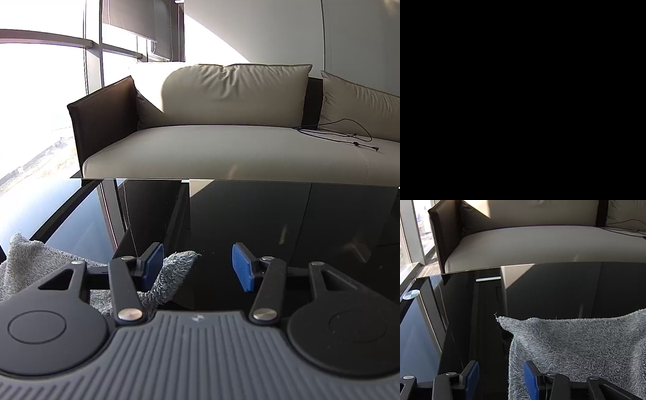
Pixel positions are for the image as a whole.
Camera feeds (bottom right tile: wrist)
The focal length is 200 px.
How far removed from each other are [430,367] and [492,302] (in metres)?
0.15

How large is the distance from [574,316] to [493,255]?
0.50 metres

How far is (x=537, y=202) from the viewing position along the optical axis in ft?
3.66

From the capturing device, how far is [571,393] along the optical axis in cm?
8.8

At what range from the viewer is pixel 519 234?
0.94m

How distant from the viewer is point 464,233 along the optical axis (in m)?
1.23

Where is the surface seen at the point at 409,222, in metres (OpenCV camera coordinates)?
(-1.245, -0.920, 1.808)

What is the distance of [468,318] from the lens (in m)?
0.29

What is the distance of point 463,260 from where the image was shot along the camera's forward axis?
68.4cm

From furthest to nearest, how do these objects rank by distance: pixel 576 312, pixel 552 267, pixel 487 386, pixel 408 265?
pixel 408 265, pixel 552 267, pixel 576 312, pixel 487 386

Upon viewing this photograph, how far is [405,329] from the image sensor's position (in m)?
0.27

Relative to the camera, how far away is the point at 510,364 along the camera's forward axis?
206mm

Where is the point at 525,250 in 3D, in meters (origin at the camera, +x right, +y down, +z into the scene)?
(0.012, -0.196, 0.751)

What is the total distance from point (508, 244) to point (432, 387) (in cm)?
74.8

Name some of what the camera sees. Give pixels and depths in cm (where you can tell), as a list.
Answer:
- beige sofa [563, 241]: 81.3 cm
- black glass table [563, 293]
- grey fluffy towel [603, 344]: 22.1 cm
- small metal disc [411, 294]: 36.4 cm

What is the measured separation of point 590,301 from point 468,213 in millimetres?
1076

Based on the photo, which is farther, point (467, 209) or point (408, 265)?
point (408, 265)

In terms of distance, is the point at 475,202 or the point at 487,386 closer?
the point at 487,386
